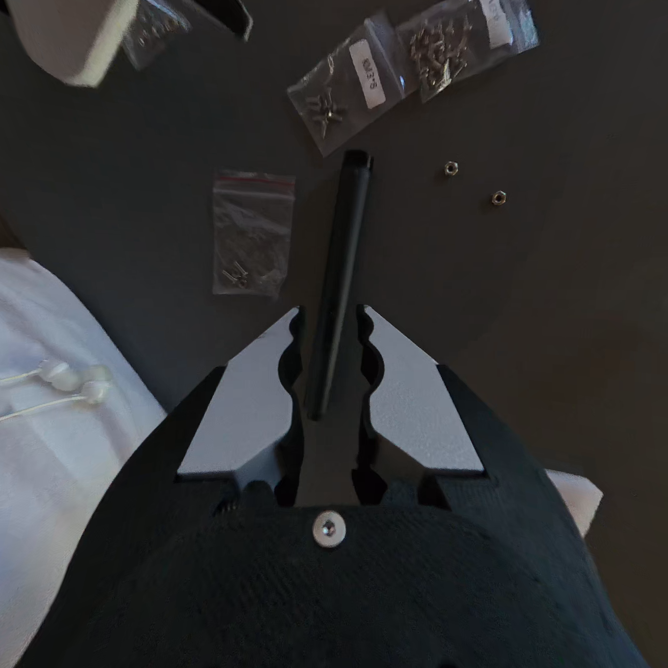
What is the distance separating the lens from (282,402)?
0.265 feet

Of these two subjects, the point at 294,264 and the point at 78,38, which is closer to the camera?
the point at 78,38

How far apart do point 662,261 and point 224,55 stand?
0.272 m

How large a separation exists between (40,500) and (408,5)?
0.306 m

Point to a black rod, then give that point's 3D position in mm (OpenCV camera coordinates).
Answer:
(340, 281), at (4, -30, 164)

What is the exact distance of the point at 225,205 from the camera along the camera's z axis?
17.1 cm

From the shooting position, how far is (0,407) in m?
0.136

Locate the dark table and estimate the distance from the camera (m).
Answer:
(524, 325), 0.173 m

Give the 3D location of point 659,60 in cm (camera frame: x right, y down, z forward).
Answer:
(16.3, -13.7, 14.0)

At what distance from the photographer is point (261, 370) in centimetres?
9.3

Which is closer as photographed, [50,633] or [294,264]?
[50,633]

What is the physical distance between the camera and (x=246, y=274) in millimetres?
178

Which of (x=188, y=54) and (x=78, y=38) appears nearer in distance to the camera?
(x=78, y=38)

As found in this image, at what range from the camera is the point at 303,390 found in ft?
0.618

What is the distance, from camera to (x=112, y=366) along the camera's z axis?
0.181 m

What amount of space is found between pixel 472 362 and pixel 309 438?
122 mm

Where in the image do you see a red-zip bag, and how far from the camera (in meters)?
(253, 231), 0.173 meters

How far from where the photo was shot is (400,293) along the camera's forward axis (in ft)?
0.571

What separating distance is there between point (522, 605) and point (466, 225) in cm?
16.7

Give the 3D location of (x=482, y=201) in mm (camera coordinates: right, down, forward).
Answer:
(85, -76, 160)
